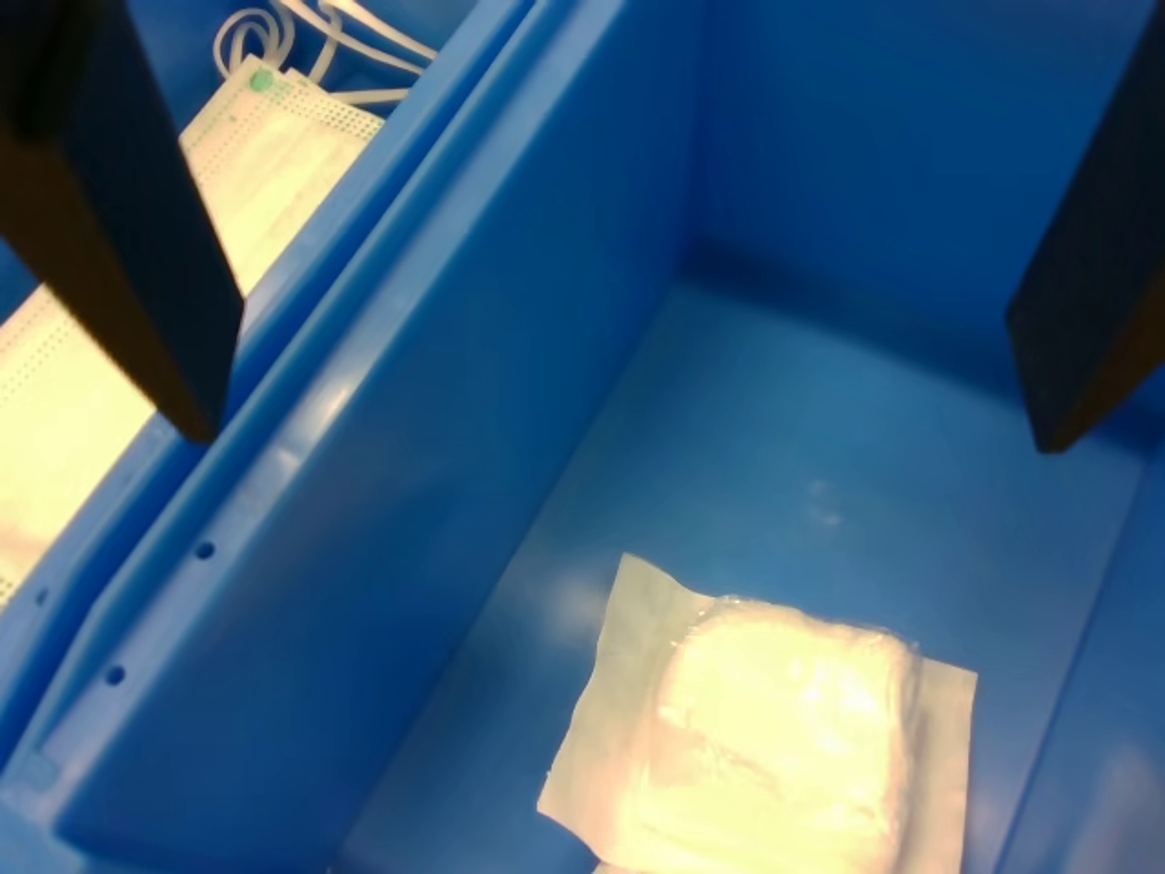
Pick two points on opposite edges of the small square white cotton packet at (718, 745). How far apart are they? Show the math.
True size ≈ 8.8 cm
Endpoints: (577, 703), (963, 820)
Size in the image = √((963 - 577)² + (820 - 703)²) = 403 px
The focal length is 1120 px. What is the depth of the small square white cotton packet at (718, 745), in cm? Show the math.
Distance from the camera = focal length × true size / size in the image = 1120 × 8.8 / 403 = 24.5 cm
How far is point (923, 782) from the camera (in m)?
0.247
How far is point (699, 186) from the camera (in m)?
0.291
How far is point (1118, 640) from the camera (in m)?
0.241
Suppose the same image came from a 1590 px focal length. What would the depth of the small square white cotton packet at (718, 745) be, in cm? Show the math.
Distance from the camera = focal length × true size / size in the image = 1590 × 8.8 / 403 = 34.7 cm
